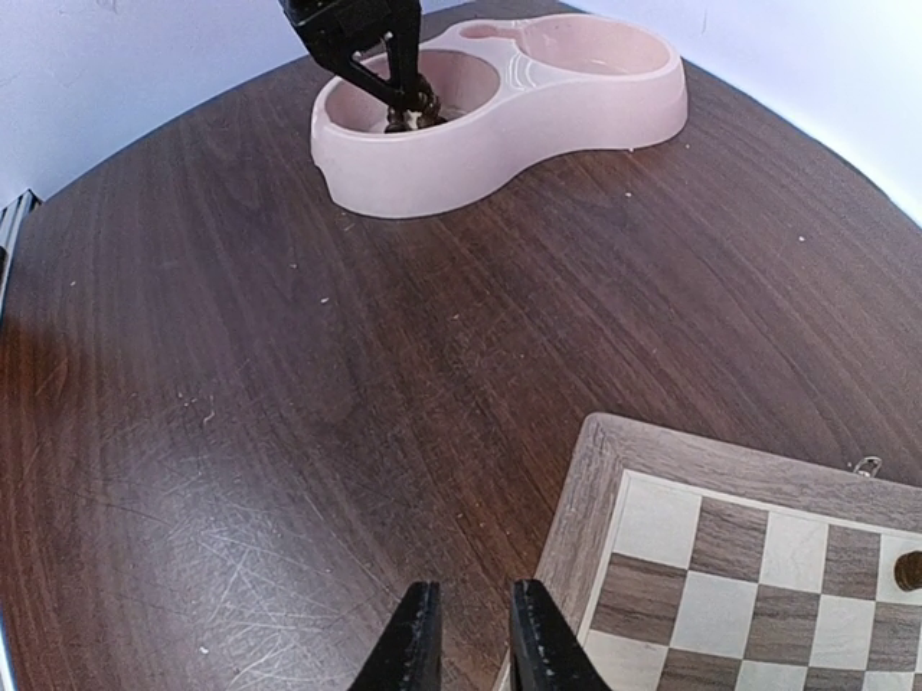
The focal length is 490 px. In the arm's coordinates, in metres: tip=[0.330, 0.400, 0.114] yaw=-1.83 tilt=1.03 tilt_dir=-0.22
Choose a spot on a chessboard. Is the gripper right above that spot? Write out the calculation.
Chessboard: pixel (709, 565)
Where the gripper would land: (496, 621)
Gap right in the picture: about 0.082 m
Gap up in the picture: about 0.011 m
Picture right, in the arm's axes = (cos(yaw), sin(yaw)) = (cos(-1.83), sin(-1.83)) = (-0.256, -0.967)
Picture up, in the arm's axes = (-sin(yaw), cos(yaw)) = (0.967, -0.256)
Move = gap right * picture right + gap up * picture up = 0.082 * (-0.256, -0.967) + 0.011 * (0.967, -0.256) = (-0.010, -0.082) m
Target = tip + move = (0.330, 0.400) + (-0.010, -0.082) = (0.320, 0.318) m
Distance to move = sqrt((-0.010)^2 + (-0.082)^2) = 0.083 m
Lined up (within 0.02 m)? 0.083 >= 0.02, so no
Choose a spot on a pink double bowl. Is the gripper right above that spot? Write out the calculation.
Pink double bowl: pixel (533, 89)
Where the gripper would land: (496, 621)
Gap right in the picture: about 0.040 m
Gap up in the picture: about 0.287 m
Picture right, in the arm's axes = (cos(yaw), sin(yaw)) = (cos(-1.83), sin(-1.83)) = (-0.256, -0.967)
Picture up, in the arm's axes = (-sin(yaw), cos(yaw)) = (0.967, -0.256)
Move = gap right * picture right + gap up * picture up = 0.040 * (-0.256, -0.967) + 0.287 * (0.967, -0.256) = (0.267, -0.112) m
Target = tip + move = (0.330, 0.400) + (0.267, -0.112) = (0.597, 0.288) m
Distance to move = sqrt(0.267^2 + (-0.112)^2) = 0.290 m
Lined up (within 0.02 m)? 0.290 >= 0.02, so no
